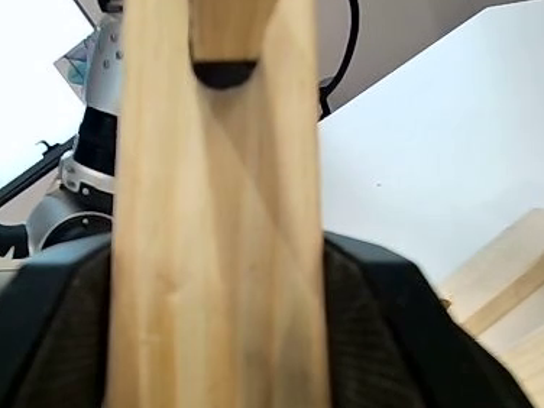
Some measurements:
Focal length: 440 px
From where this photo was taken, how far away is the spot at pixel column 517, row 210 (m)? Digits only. 0.366
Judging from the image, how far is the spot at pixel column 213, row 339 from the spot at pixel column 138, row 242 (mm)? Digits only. 24
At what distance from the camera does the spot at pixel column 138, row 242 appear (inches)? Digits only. 3.3
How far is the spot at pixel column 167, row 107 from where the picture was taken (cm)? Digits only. 9.0
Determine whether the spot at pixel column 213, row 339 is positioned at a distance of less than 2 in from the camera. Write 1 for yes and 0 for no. 0
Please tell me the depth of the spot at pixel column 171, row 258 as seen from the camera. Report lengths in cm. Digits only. 8.4
